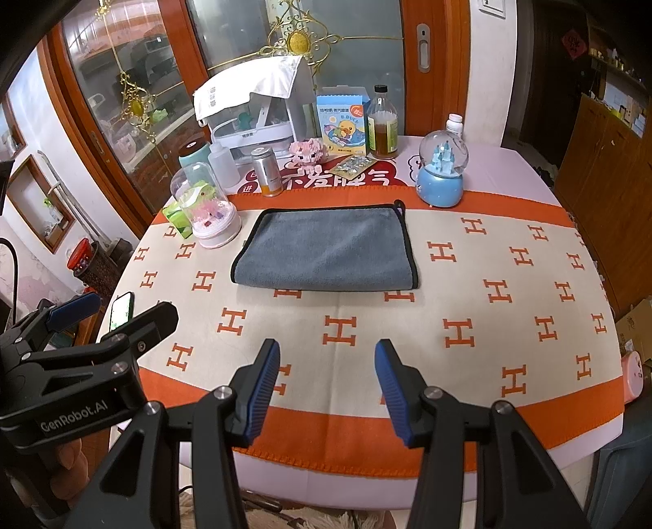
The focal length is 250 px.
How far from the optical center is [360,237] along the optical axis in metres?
0.422

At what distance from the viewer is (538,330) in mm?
291

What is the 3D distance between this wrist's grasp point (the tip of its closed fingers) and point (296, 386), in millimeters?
216

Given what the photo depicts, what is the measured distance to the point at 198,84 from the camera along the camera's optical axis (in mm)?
537

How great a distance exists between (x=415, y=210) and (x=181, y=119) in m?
1.810

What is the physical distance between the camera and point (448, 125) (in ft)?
1.833

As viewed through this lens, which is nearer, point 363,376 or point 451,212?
point 363,376

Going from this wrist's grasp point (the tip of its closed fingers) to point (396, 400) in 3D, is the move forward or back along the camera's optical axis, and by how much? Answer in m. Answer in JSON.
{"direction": "back", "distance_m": 0.044}

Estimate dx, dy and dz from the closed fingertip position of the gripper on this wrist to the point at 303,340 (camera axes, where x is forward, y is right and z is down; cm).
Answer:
(21.9, -3.4, 5.1)

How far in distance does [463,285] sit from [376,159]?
0.400 metres

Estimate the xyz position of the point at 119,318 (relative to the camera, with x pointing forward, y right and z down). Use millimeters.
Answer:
(406, -461, 86)

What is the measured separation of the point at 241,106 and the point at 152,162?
935 millimetres

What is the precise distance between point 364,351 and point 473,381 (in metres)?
0.162

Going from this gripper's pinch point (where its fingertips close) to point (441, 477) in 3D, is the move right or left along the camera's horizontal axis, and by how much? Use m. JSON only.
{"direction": "right", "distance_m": 0.028}

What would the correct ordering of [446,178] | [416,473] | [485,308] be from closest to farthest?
[416,473] → [485,308] → [446,178]

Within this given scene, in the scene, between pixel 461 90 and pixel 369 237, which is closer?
pixel 369 237

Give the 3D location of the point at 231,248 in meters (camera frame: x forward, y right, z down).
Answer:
(0.474, -0.193, -0.063)

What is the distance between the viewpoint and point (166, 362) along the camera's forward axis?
0.349 m

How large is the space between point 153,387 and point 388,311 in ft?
1.364

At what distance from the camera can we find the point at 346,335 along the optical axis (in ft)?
1.130

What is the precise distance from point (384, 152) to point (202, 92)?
52.4 cm

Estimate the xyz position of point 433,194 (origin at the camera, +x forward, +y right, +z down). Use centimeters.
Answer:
(43.8, 20.8, -16.7)

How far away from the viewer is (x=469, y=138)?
2.054 ft

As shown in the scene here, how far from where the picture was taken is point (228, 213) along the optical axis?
46.6cm

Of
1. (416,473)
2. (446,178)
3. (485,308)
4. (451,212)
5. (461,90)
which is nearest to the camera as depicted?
(416,473)

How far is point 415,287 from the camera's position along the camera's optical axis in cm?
35.2

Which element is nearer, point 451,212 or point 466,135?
point 451,212
